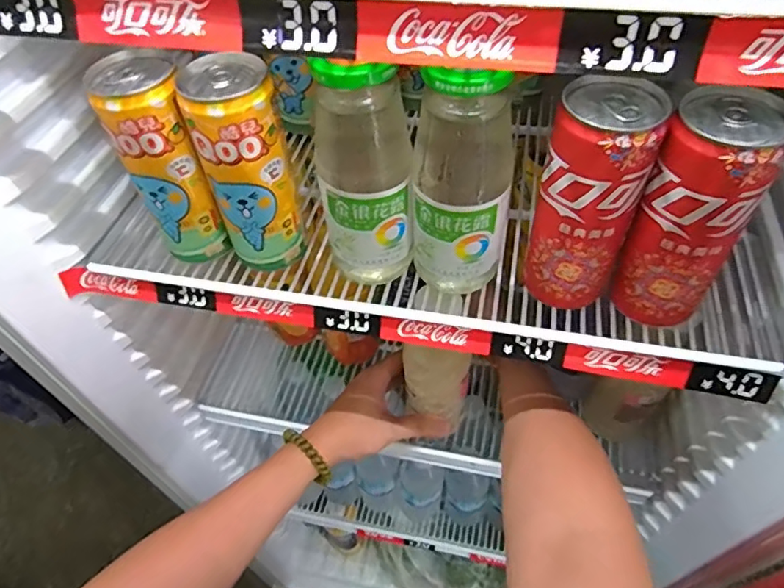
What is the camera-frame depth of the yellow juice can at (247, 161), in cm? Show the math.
Edges: (213, 53), (283, 268)
Physical size across the line of sight ~ 15.4 cm
Apparent size = sqrt((283 - 213)**2 + (268 - 53)**2) = 226 px
Focal length ~ 540 px
Distance = focal length * physical size / apparent size = 540 * 15.4 / 226 = 36.8 cm
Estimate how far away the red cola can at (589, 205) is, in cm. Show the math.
Edges: (625, 76), (549, 306)
Physical size across the line of sight ~ 14.8 cm
Apparent size = sqrt((625 - 549)**2 + (306 - 76)**2) = 242 px
Distance = focal length * physical size / apparent size = 540 * 14.8 / 242 = 33.0 cm
